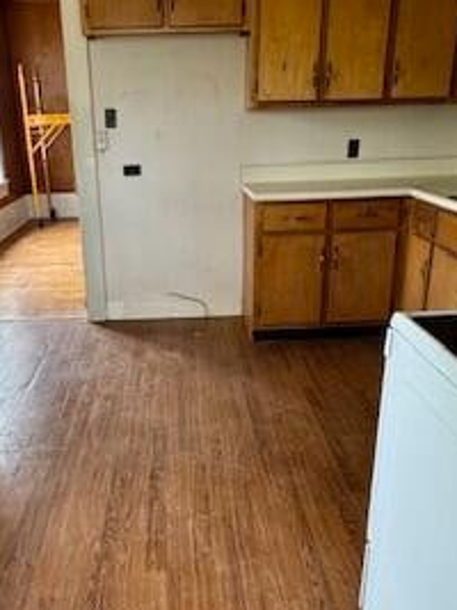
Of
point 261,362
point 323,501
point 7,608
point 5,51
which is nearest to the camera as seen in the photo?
point 7,608

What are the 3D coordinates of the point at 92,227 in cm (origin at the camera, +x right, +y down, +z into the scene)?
(-93, -50, 398)

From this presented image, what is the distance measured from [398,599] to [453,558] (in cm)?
34

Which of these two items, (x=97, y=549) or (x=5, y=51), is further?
(x=5, y=51)

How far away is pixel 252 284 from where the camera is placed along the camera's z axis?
12.1 feet

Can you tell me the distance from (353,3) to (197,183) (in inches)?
53.0

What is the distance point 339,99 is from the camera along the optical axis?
3.69 meters

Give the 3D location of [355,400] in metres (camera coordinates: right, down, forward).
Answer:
(0.62, 0.49, 3.01)

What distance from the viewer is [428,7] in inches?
142

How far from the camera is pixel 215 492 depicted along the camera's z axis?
2.27 m

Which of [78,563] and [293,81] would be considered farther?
[293,81]

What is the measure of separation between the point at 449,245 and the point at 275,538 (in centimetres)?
189

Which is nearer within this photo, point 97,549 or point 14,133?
point 97,549

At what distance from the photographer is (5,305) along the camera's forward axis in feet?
14.7

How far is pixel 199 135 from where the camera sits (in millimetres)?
3939

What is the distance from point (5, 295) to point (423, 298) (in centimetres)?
315

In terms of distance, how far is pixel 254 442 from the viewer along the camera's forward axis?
2627 mm

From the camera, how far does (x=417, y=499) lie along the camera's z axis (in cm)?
130

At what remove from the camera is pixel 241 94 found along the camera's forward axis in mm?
3902

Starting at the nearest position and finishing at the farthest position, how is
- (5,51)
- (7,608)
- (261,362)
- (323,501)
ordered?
1. (7,608)
2. (323,501)
3. (261,362)
4. (5,51)

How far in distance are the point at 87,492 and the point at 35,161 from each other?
247 inches

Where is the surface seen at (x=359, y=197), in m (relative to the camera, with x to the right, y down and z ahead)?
(0.74, -0.60, 3.59)

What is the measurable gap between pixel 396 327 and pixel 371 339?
2.44m
